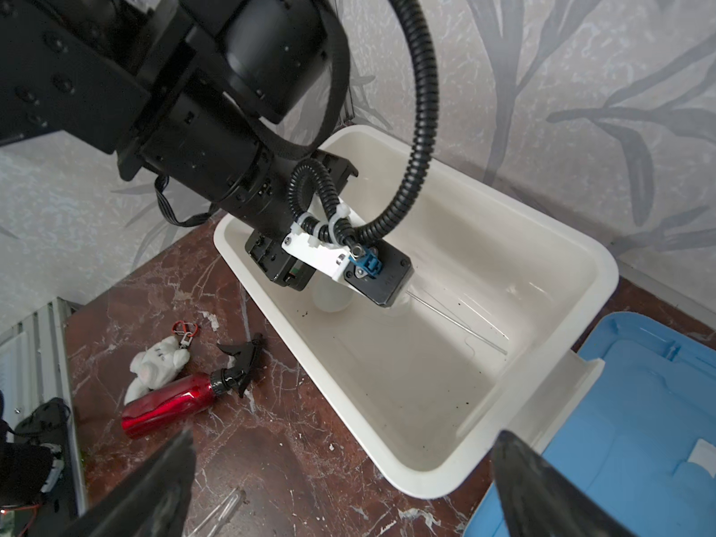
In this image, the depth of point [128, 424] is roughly 36.9 cm.
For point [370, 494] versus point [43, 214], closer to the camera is point [370, 494].
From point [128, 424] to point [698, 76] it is 70.5 cm.
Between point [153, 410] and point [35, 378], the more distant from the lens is point [35, 378].
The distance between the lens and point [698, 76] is 29.9 cm.
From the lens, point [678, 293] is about 41.3 cm away.
